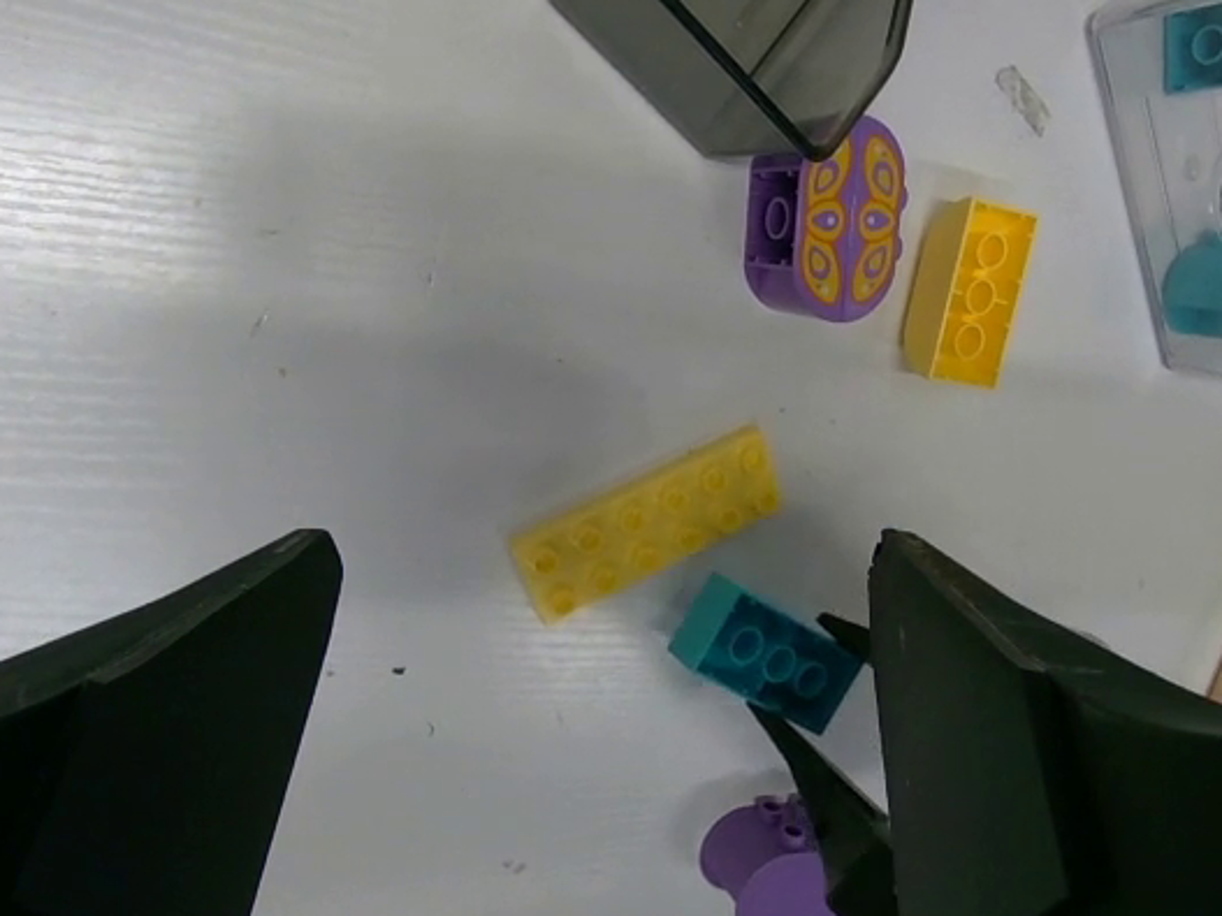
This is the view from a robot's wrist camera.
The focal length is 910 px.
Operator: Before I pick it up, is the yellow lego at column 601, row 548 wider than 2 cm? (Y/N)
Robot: Y
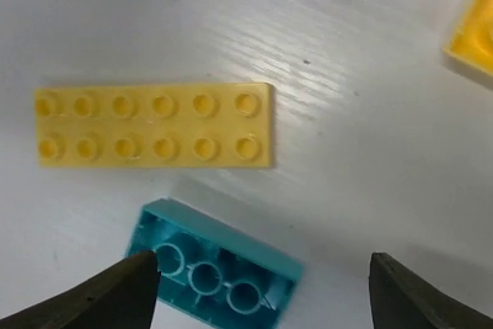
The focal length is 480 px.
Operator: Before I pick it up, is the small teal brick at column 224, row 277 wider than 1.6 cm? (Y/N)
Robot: Y
